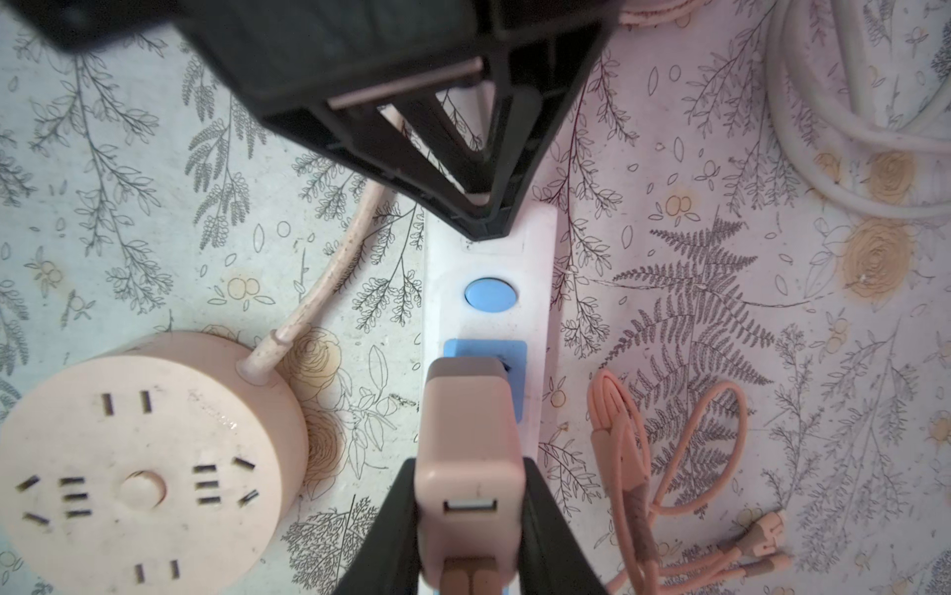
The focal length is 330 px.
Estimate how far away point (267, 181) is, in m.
0.14
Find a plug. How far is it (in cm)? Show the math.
Pixel: (764, 538)
Edges: (748, 556), (784, 516)
Apparent size = sqrt((784 - 748)**2 + (556 - 516)**2) = 54 px
Actual size ~ 3.1 cm
Distance from the camera = focal length * actual size / apparent size = 330 * 3.1 / 54 = 18.9 cm
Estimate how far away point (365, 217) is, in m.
0.14
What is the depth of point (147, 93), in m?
0.13
